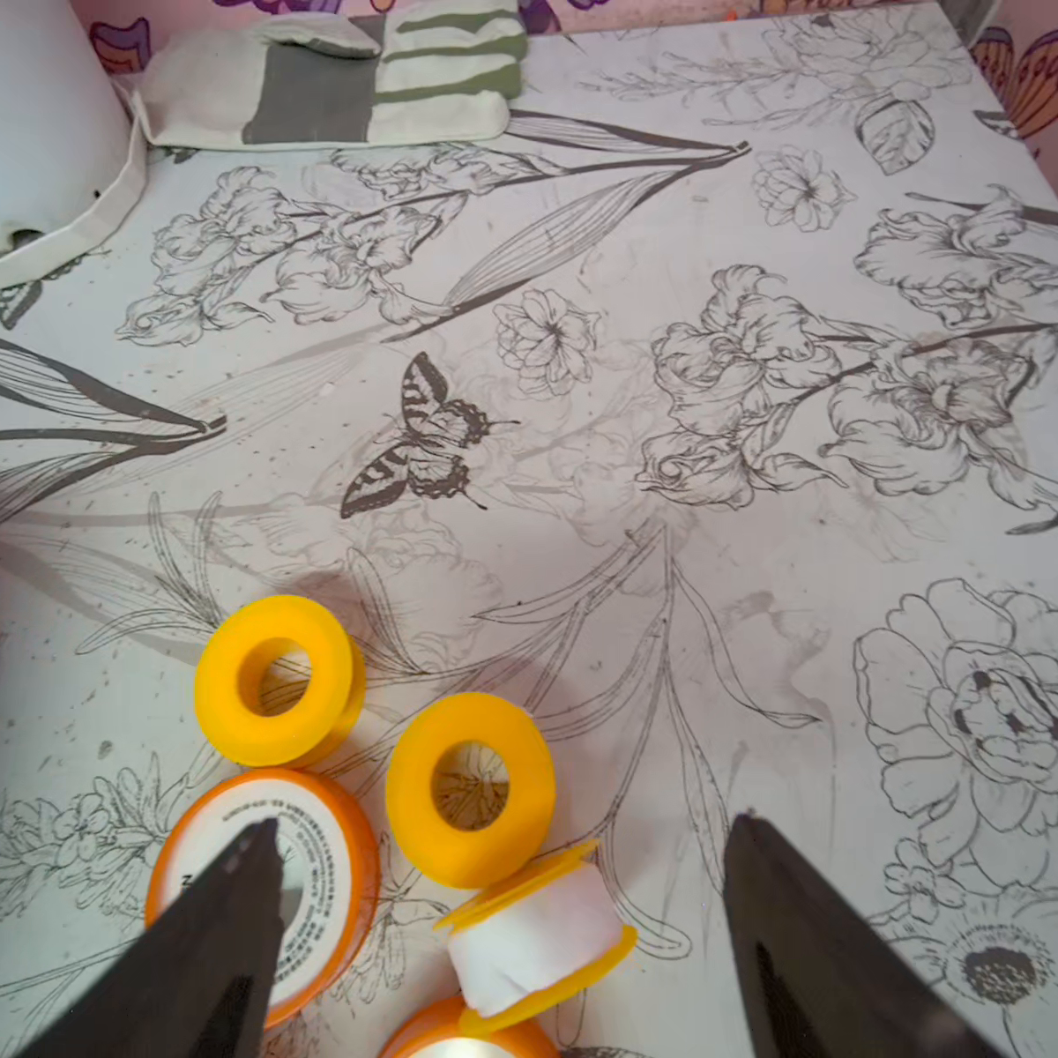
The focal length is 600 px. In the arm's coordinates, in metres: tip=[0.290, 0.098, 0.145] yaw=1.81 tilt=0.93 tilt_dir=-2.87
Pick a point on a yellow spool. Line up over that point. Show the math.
Yellow spool: pixel (461, 857)
Going straight down, the gripper lands at: (521, 848)
Gap right in the image ≈ -0.020 m
Gap up in the image ≈ -0.002 m
Image right, in the arm's axes = (cos(yaw), sin(yaw)) = (cos(1.81), sin(1.81)) = (-0.237, 0.972)
Image up, in the arm's axes = (-sin(yaw), cos(yaw)) = (-0.972, -0.237)
Move = gap right × image right + gap up × image up = -0.020 × (-0.237, 0.972) + (-0.002) × (-0.972, -0.237) = (0.007, -0.019) m
Goal = tip + move = (0.290, 0.098) + (0.007, -0.019) = (0.297, 0.079) m
Length of the move = √(0.007² + (-0.019)²) = 0.02025 m
Lined up to begin with (within 0.02 m)? 0.02025 ≥ 0.02, so no
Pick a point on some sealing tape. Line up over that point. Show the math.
Sealing tape: pixel (273, 626)
Going straight down, the gripper lands at: (521, 848)
Gap right in the image ≈ -0.095 m
Gap up in the image ≈ 0.070 m
Image right, in the arm's axes = (cos(yaw), sin(yaw)) = (cos(1.81), sin(1.81)) = (-0.237, 0.972)
Image up, in the arm's axes = (-sin(yaw), cos(yaw)) = (-0.972, -0.237)
Move = gap right × image right + gap up × image up = -0.095 × (-0.237, 0.972) + 0.070 × (-0.972, -0.237) = (-0.046, -0.109) m
Goal = tip + move = (0.290, 0.098) + (-0.046, -0.109) = (0.244, -0.011) m
Length of the move = √((-0.046)² + (-0.109)²) = 0.118 m
Lined up to begin with (within 0.02 m)? 0.118 ≥ 0.02, so no
